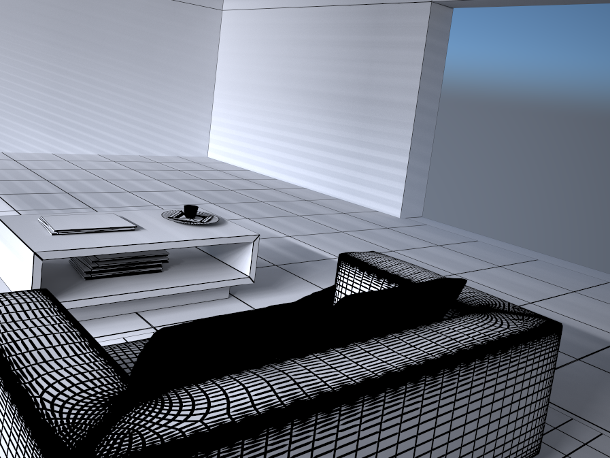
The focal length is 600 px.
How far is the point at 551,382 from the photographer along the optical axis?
2.10m

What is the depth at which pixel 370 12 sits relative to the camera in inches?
253

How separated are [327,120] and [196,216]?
387 cm

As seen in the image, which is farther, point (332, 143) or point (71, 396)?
point (332, 143)

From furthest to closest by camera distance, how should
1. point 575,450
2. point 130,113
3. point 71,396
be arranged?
1. point 130,113
2. point 575,450
3. point 71,396

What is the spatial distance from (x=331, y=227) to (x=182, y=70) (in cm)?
427

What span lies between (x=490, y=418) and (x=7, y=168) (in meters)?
5.91

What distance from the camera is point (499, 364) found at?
1832mm

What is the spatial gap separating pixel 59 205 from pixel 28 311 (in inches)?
146

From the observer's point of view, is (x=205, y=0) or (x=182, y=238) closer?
(x=182, y=238)

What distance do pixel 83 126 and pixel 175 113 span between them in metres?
1.36

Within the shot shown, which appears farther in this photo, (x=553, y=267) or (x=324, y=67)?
(x=324, y=67)

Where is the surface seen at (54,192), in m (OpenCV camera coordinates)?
(-2.30, -0.33, 5.45)

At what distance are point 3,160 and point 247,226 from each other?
11.2 ft

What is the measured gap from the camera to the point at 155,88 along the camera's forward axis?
8.30m

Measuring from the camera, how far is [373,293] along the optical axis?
1.80 metres

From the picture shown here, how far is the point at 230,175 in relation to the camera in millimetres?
7694

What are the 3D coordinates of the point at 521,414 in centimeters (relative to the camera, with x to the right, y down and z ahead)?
(69, 59, 201)

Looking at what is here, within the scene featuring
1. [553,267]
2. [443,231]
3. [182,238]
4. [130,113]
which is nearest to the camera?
[182,238]

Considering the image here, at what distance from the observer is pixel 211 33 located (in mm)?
8618

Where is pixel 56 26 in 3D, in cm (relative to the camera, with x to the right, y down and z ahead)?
(-311, -252, 723)

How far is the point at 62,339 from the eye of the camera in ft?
4.83

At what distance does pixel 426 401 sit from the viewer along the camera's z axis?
1620mm
